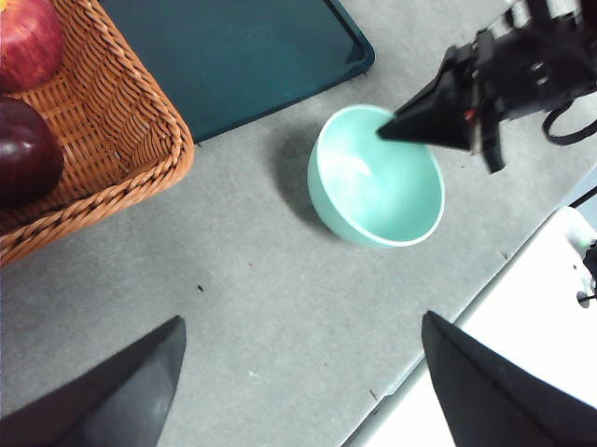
To slide the red apple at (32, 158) away from the centre of the photo, which side of it should you push on, right or left? -> right
Gripper shoves the red apple sideways, camera view: which way does it go, right or left? -> left
